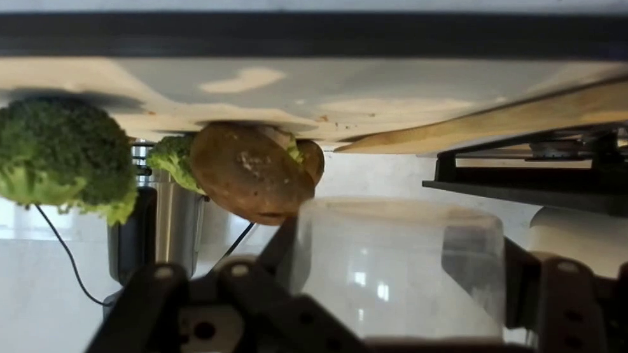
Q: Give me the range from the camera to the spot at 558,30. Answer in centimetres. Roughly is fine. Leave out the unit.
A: 10
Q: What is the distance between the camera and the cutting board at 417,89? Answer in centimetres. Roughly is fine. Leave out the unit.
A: 13
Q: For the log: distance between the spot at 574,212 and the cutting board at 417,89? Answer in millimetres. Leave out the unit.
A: 208
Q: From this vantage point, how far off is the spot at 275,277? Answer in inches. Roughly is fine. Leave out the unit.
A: 5
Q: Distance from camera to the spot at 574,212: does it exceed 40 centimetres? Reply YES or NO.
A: NO
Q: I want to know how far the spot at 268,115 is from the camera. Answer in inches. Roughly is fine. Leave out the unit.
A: 7
